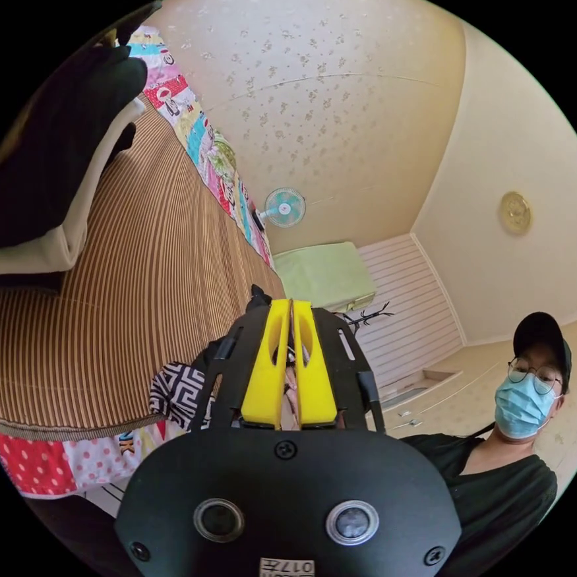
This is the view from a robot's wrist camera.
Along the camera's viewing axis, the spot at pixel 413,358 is 2.470 metres out.
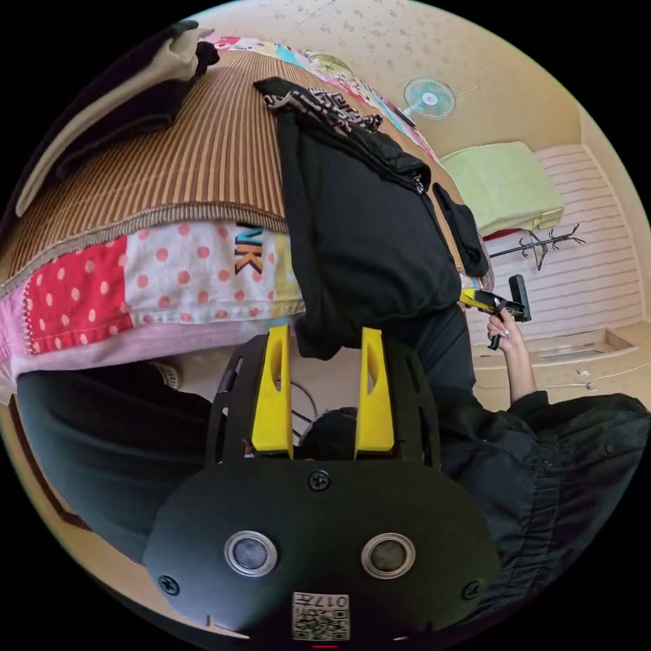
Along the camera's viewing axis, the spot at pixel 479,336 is 2.311 metres out.
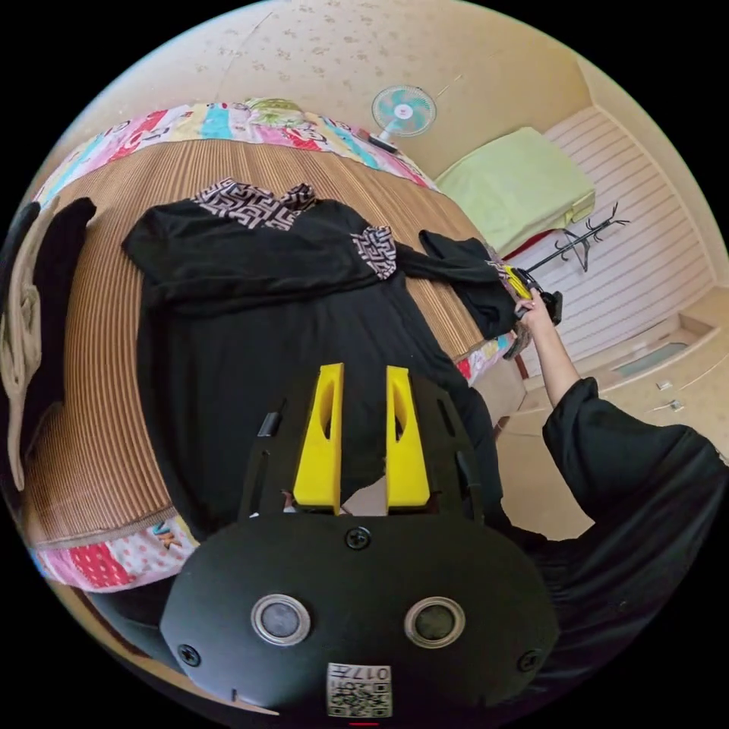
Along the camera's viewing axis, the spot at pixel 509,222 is 1.390 metres out.
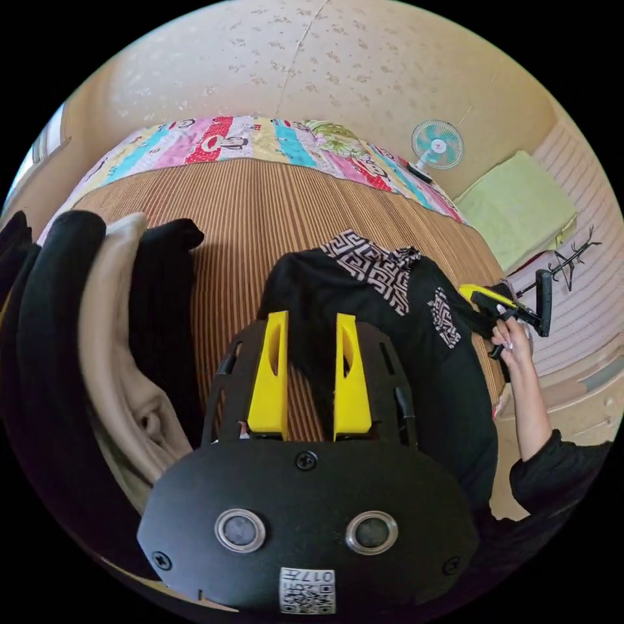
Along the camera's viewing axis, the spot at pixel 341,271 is 0.337 metres out.
